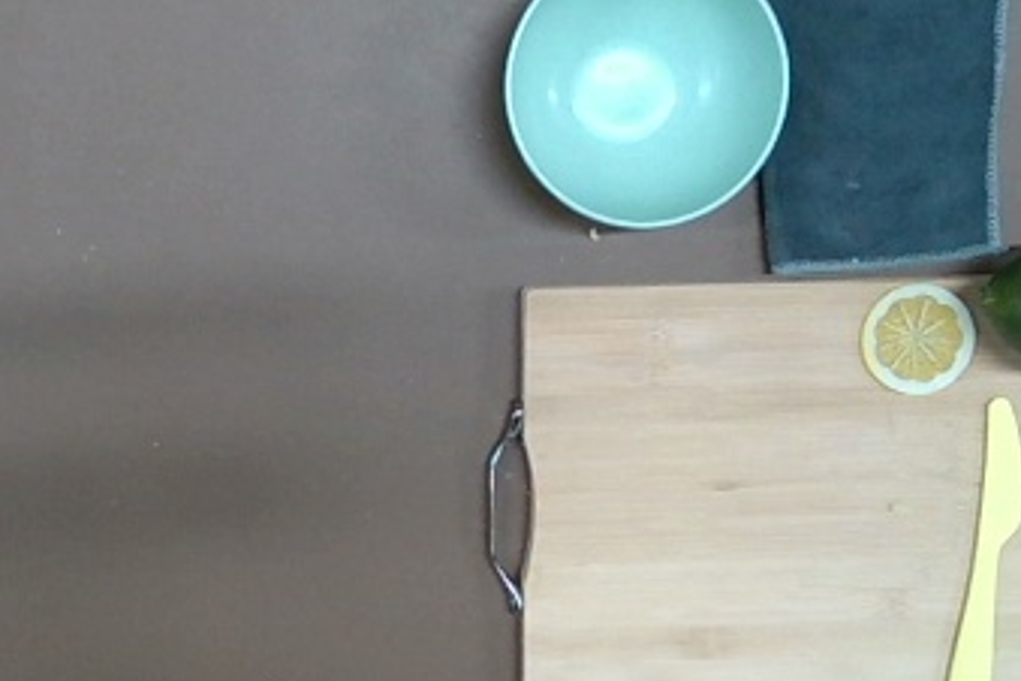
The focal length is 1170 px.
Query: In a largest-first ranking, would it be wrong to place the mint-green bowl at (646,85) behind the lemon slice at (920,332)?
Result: Yes.
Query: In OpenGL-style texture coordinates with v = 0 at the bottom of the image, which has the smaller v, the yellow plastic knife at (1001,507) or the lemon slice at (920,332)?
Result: The yellow plastic knife.
